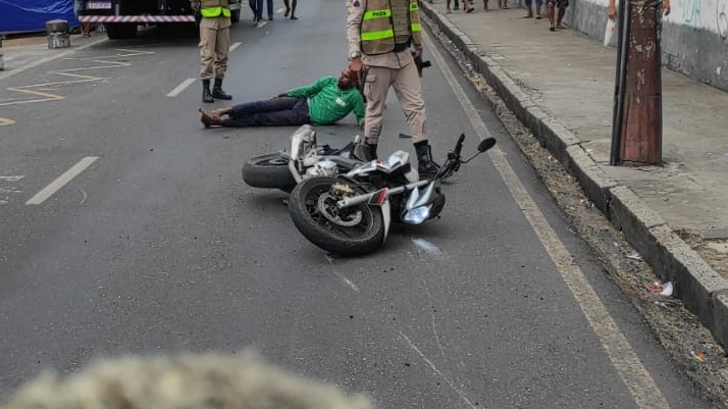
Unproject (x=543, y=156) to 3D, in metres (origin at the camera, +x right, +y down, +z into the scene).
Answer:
(1.62, -0.44, 10.34)

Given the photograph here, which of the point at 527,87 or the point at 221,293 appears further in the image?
the point at 527,87

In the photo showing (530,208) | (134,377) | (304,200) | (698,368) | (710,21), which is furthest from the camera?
(710,21)

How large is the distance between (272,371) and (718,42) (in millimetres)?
12980

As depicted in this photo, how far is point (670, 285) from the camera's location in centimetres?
635

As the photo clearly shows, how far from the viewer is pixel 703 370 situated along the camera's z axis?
5.18 meters

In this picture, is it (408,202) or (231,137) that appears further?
(231,137)

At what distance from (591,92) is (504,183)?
4615 millimetres

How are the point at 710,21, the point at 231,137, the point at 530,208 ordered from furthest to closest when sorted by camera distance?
the point at 710,21 > the point at 231,137 > the point at 530,208

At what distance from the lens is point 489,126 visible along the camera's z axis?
39.4 feet

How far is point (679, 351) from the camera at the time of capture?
5.42 m

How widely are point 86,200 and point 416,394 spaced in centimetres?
421

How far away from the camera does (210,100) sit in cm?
1332

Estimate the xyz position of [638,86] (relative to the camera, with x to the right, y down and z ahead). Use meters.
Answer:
(2.11, -0.92, 8.83)

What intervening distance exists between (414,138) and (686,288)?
329 cm

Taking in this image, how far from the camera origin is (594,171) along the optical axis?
28.7 feet

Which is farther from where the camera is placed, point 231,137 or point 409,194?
point 231,137

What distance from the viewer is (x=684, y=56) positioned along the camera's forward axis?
14536mm

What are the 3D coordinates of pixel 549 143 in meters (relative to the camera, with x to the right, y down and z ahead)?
(1.73, -0.58, 10.72)

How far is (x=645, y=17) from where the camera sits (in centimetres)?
875

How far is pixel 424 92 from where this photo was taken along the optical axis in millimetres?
14262

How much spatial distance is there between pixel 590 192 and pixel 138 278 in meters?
3.72

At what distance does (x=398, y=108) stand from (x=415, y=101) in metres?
3.96
